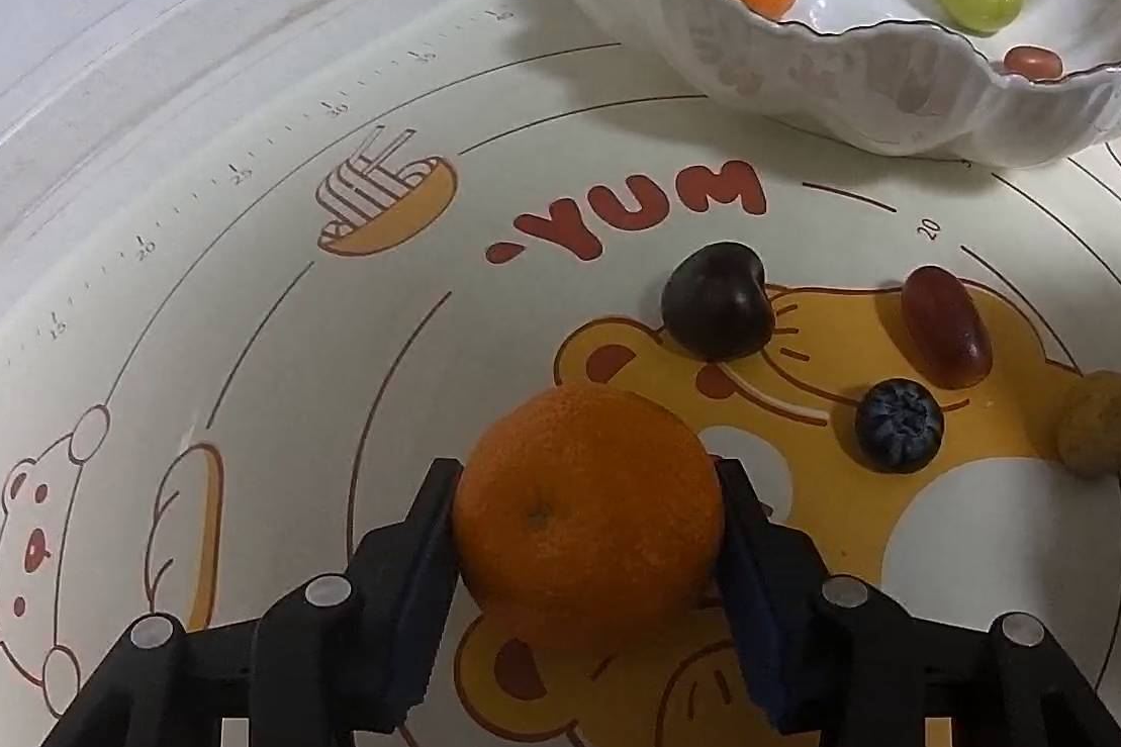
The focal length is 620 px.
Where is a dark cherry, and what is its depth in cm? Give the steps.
Pixel: (713, 302)
Opposite edges: (703, 248), (727, 358)
Apparent size = √((727 − 703)² + (358 − 248)²) = 113 px
Actual size ≈ 2.6 cm
Distance from the camera = focal length × actual size / apparent size = 620 × 2.6 / 113 = 14.3 cm
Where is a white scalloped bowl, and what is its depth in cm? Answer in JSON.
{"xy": [858, 66], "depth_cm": 13.2}
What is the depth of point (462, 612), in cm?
11.7
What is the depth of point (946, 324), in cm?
13.4
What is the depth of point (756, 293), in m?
0.138
